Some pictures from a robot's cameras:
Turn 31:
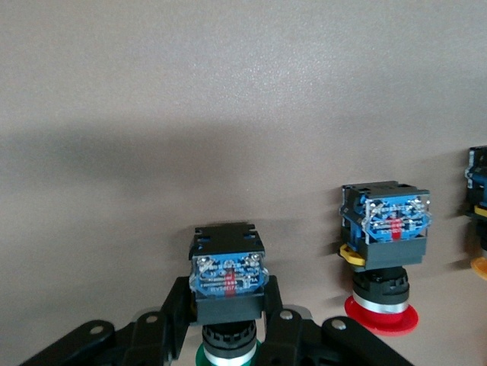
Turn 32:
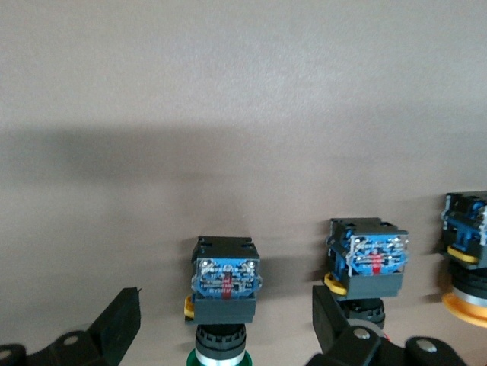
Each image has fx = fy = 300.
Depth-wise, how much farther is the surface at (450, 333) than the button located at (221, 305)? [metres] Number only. 0.062
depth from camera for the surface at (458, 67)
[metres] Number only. 0.170
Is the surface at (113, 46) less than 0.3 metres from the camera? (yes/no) Yes.
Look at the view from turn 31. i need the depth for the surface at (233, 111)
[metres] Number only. 0.150
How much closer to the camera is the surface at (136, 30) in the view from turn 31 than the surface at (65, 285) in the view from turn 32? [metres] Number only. 0.031
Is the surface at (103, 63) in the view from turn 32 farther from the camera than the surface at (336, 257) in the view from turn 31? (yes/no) No.
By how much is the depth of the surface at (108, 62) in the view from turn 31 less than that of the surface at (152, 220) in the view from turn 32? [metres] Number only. 0.028
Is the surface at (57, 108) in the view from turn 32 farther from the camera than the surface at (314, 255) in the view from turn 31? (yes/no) No.
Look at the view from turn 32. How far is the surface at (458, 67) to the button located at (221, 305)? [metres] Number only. 0.190
